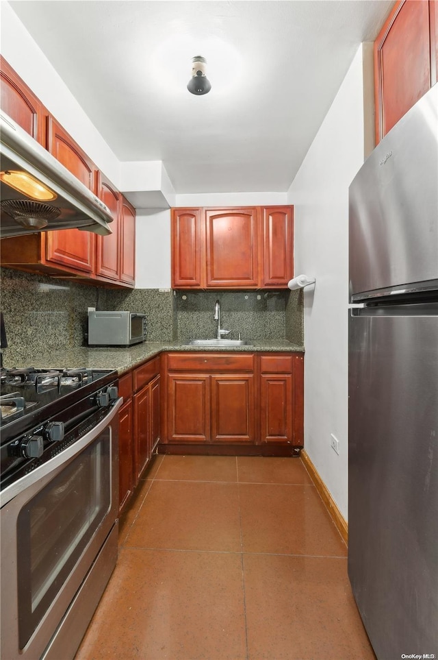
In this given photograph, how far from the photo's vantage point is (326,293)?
185 cm

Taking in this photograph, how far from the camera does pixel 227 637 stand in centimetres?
109

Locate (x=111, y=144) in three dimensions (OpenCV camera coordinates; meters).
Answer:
(-0.79, -1.37, 2.21)

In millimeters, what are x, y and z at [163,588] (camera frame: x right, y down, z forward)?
(-239, 1104, 1286)

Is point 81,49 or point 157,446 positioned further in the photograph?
point 157,446

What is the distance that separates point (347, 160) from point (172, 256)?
1.76 m

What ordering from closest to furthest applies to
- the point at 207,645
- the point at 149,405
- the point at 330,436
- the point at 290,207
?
the point at 207,645, the point at 330,436, the point at 149,405, the point at 290,207

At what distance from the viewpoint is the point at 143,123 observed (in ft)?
6.48

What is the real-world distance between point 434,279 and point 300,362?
1873 mm

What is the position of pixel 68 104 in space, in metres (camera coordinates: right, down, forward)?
(-0.84, -1.26, 1.68)

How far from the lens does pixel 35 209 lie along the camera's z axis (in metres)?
1.09

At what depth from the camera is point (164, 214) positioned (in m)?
2.91

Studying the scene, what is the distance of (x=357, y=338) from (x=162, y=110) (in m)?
1.79

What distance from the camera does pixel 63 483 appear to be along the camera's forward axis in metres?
0.97

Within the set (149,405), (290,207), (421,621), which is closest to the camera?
(421,621)

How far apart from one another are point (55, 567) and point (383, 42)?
91.7 inches

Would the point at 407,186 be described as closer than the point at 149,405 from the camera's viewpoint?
Yes

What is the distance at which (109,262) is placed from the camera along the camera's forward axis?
7.50ft

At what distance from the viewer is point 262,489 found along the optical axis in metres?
2.05

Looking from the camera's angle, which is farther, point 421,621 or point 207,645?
point 207,645

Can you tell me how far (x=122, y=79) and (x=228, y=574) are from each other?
2506mm

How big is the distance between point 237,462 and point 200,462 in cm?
30

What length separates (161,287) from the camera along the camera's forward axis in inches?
115
